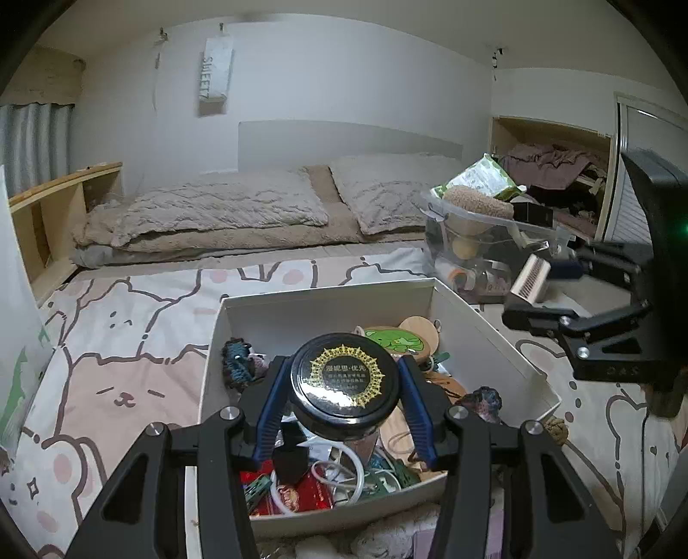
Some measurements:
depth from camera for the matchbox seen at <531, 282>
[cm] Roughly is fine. 16 centimeters.
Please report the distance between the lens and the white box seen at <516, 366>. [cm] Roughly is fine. 23 centimeters.
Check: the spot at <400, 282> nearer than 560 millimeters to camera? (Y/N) Y.
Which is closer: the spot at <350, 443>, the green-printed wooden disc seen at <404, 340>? The spot at <350, 443>.
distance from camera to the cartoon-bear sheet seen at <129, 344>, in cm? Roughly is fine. 35 centimeters.
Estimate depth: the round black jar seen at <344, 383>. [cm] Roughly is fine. 10 centimeters.
